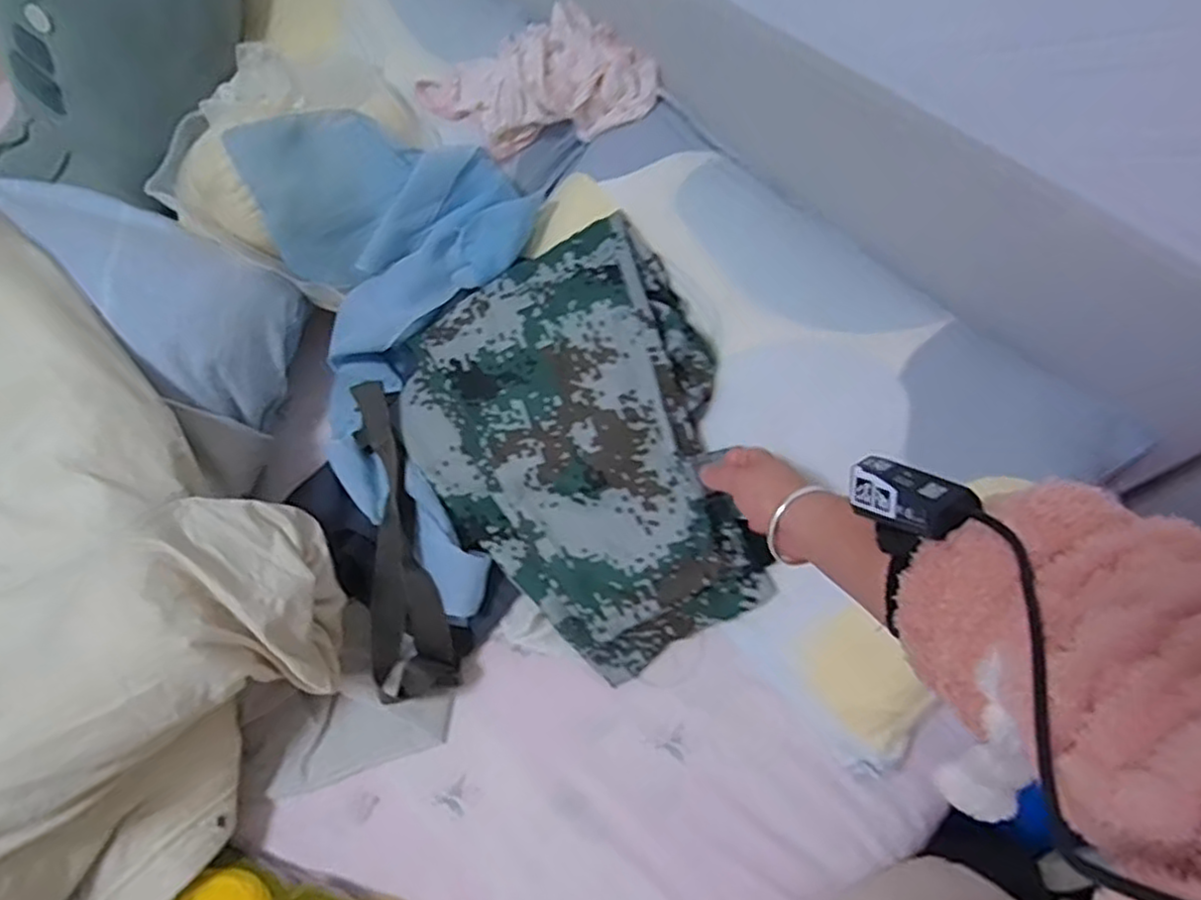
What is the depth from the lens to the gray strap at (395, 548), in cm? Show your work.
Edges: (354, 386), (438, 693)
Physical size across the view: about 31.7 cm
Apparent size = sqrt((438 - 354)^2 + (693 - 386)^2) = 318 px
Focal length: about 720 px
Distance from the camera = focal length * physical size / apparent size = 720 * 31.7 / 318 = 71.8 cm
